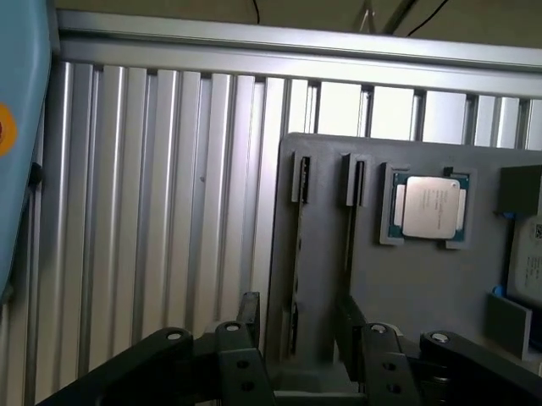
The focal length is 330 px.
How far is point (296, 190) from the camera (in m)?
0.23
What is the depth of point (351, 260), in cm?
22.4
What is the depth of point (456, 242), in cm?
23.3
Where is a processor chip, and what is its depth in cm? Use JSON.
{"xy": [432, 211], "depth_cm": 22.9}
